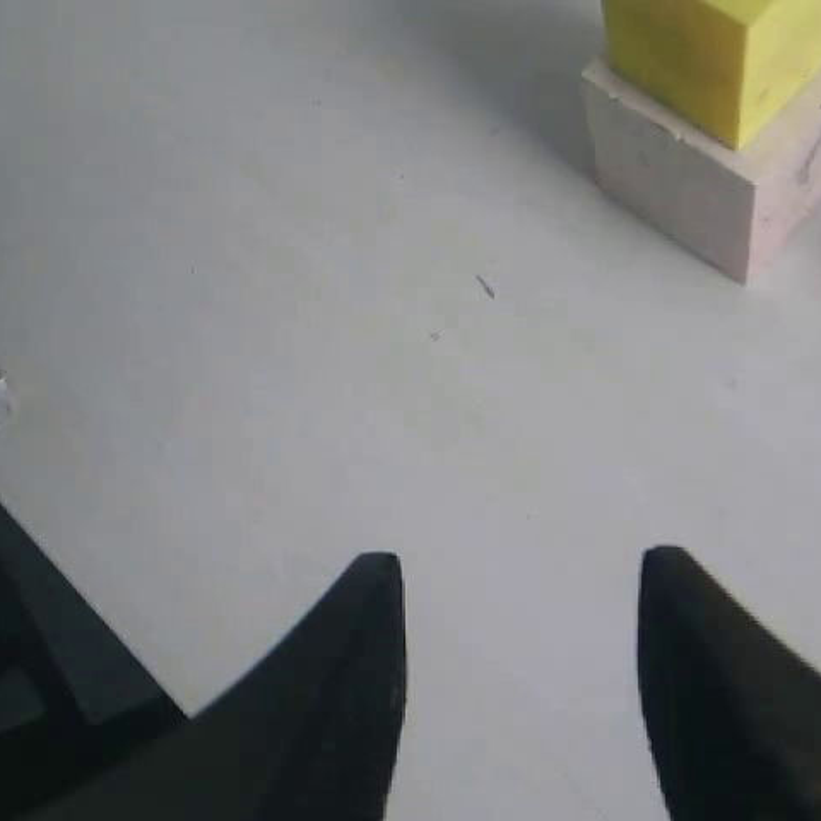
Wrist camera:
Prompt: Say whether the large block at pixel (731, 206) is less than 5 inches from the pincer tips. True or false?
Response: false

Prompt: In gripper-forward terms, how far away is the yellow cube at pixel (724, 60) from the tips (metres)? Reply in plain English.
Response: Along the gripper's pointing direction, the yellow cube at pixel (724, 60) lies ahead of the fingertips by 0.169 metres.

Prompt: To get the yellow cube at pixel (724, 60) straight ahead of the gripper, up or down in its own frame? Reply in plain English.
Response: For pointing at the yellow cube at pixel (724, 60), the required vertical shift in the end effector's frame is up.

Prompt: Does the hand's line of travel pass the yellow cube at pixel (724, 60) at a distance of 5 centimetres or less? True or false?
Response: false

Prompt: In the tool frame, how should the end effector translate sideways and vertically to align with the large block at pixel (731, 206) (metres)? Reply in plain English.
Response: Aligning the claw with the large block at pixel (731, 206) in the end effector's frame takes 0.081 metres right and 0.025 metres up.

